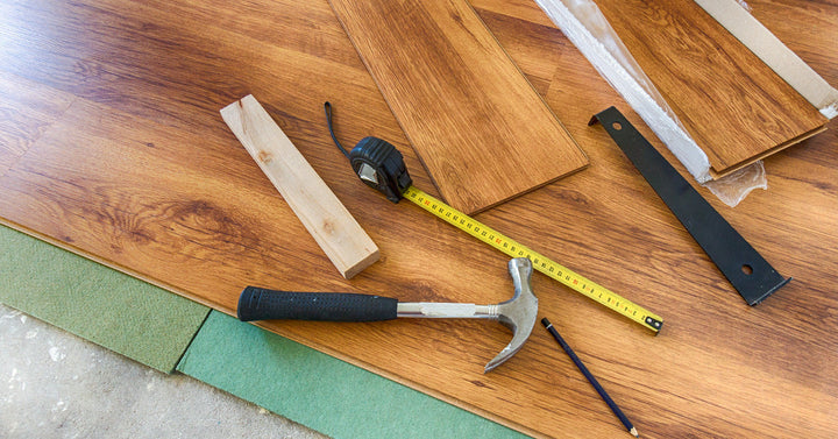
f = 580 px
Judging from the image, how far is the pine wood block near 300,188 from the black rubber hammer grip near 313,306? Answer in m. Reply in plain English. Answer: A string stretched from the pine wood block near 300,188 to the black rubber hammer grip near 313,306 would measure 0.151 m.
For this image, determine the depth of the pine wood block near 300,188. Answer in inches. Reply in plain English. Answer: The pine wood block near 300,188 has a depth from the camera of 26.8 in.
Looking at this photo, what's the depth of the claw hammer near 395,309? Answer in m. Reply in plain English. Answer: In this image, the depth of the claw hammer near 395,309 is roughly 0.601 m.
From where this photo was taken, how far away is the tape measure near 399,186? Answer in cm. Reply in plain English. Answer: From the viewpoint of this photo, the tape measure near 399,186 is 66.2 cm away.
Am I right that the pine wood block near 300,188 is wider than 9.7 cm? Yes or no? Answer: no
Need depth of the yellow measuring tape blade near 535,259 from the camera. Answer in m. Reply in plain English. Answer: The yellow measuring tape blade near 535,259 has a depth from the camera of 0.639 m.
